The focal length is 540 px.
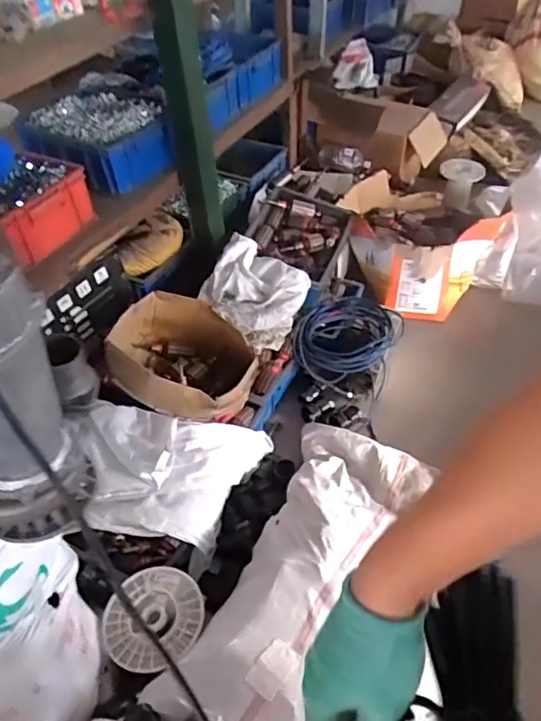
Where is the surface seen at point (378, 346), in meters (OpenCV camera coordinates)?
(0.342, -0.044, 1.713)

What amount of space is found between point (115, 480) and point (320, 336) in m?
0.801

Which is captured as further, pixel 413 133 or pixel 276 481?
pixel 413 133

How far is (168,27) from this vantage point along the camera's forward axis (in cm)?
133.8

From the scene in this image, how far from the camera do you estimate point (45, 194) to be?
1285 millimetres

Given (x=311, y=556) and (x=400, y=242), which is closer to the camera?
(x=311, y=556)

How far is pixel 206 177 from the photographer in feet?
5.365

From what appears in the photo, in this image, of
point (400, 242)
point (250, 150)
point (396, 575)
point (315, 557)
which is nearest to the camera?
point (396, 575)

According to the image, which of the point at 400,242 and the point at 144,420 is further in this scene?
the point at 400,242

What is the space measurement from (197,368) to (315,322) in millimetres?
457

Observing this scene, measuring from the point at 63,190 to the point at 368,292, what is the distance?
4.082 ft

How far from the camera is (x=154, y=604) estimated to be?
1134 mm

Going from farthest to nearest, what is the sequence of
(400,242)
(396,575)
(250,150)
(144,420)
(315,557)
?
(250,150) > (400,242) > (144,420) > (315,557) > (396,575)

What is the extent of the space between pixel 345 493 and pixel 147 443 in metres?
0.520

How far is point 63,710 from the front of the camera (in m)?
0.956

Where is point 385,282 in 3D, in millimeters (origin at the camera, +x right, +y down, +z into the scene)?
(434, -293, 2052)

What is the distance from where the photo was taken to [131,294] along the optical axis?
1.623 m

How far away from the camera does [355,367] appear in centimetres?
170.8

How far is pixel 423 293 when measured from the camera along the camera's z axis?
198.0 cm

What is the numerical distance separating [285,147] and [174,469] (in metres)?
1.621

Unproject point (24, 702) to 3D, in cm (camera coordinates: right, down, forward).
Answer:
(-41.8, 58.2, 92.3)

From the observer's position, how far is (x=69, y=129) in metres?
1.544

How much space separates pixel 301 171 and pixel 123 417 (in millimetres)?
1371
